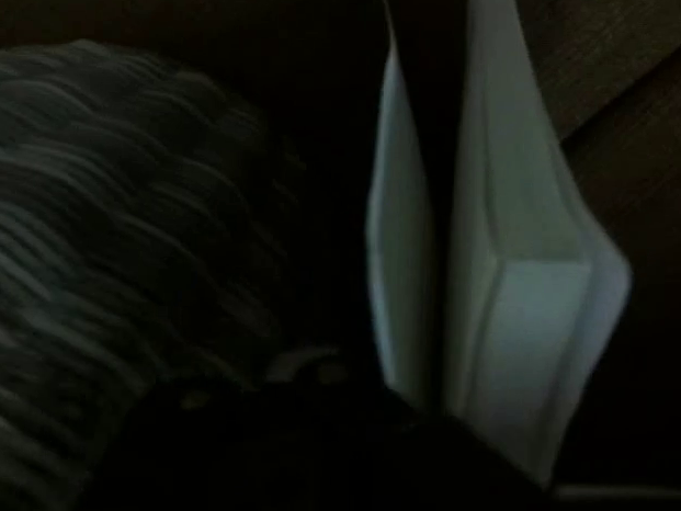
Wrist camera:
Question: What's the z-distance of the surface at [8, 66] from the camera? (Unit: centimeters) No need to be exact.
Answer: 25 cm

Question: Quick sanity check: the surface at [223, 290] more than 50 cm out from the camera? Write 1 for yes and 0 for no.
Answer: 0

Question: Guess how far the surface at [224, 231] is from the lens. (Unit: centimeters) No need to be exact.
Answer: 22 cm

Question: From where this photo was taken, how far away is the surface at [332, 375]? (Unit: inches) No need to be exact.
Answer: 5 in

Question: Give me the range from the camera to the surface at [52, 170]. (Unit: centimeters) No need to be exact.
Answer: 19 cm

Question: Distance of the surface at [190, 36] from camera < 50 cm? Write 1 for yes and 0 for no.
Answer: 1

